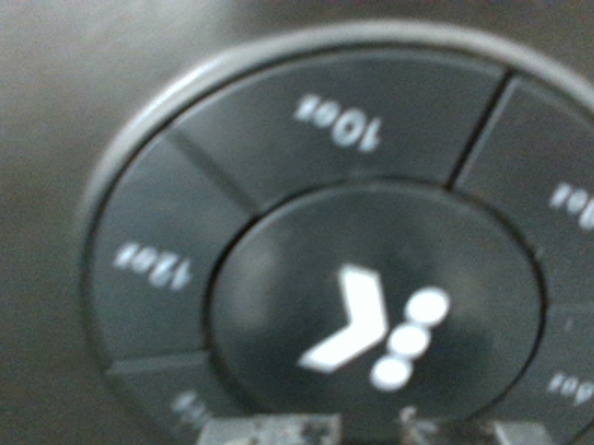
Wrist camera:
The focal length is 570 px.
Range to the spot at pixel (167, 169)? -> 57 mm
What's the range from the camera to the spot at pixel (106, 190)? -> 58 mm
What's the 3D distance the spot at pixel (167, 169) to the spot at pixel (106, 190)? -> 7 mm
